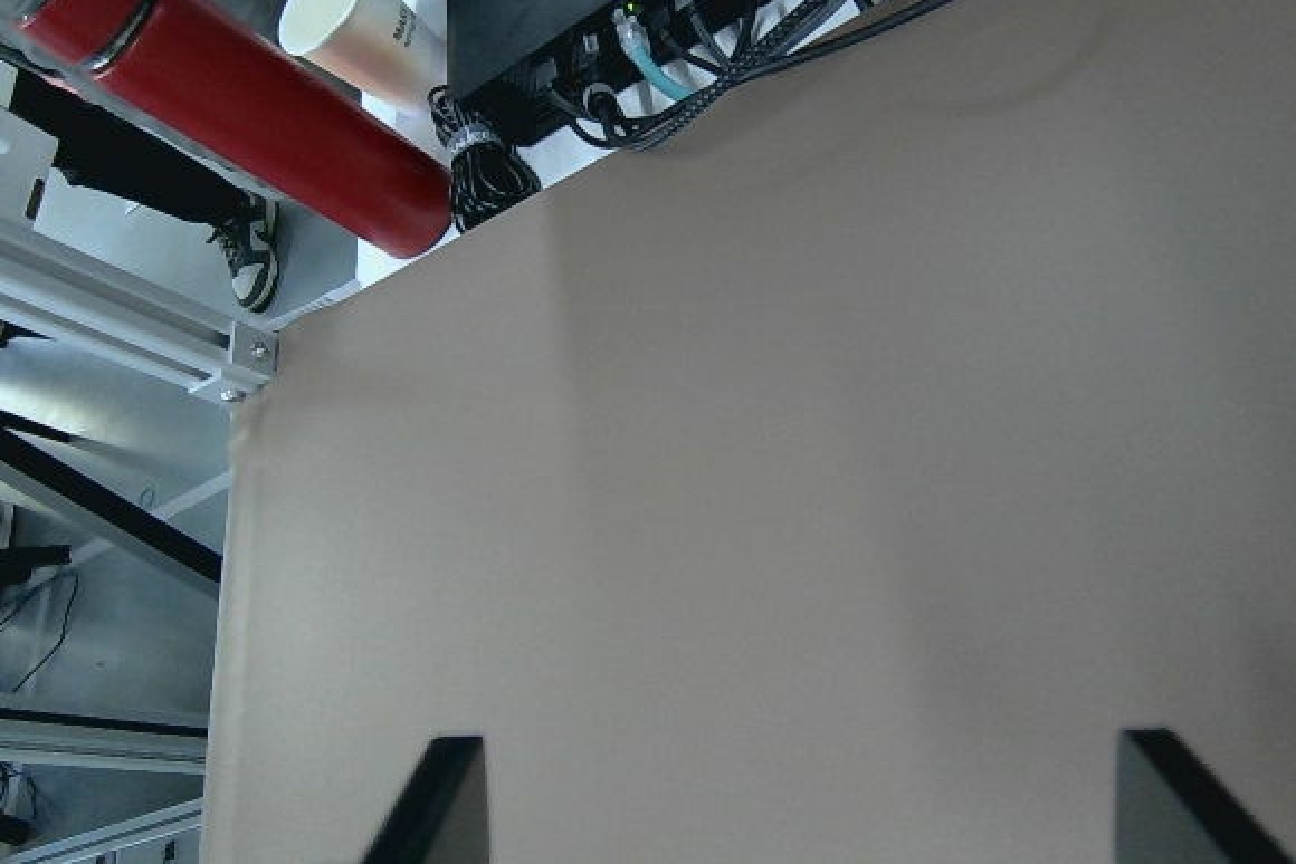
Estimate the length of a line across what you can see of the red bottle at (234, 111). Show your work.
Real size ≈ 5.9 cm
Opposite edges: (208, 148), (278, 50)
Apparent size = √((278 − 208)² + (148 − 50)²) = 120 px
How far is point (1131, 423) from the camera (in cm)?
29.3
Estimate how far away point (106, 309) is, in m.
0.447
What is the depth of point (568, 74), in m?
0.526
